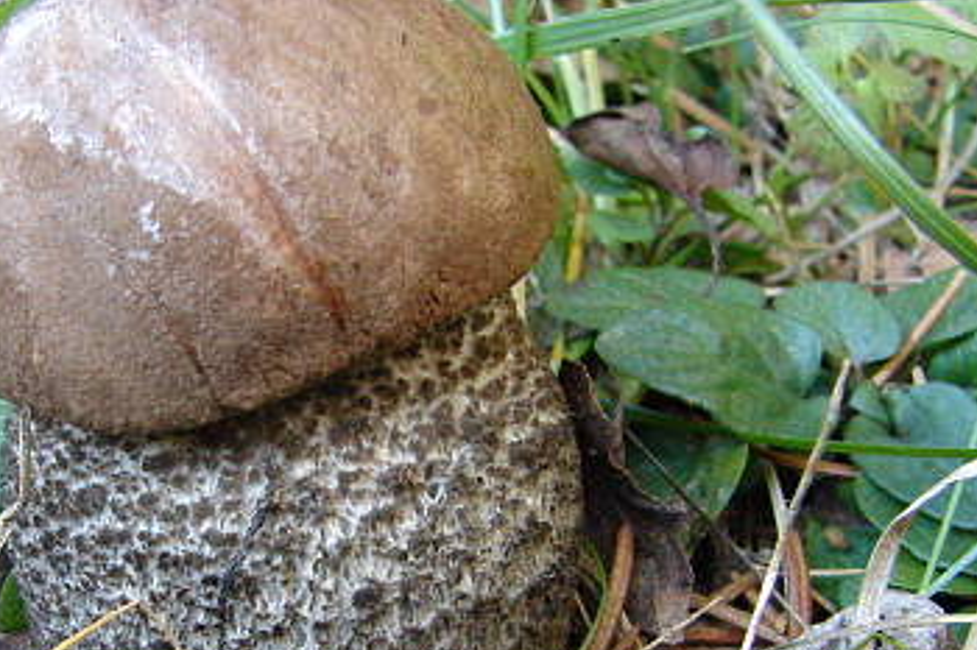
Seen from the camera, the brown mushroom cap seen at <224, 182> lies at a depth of 18.0 cm.
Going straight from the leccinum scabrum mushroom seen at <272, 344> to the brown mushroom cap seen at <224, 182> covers 1.7 cm.
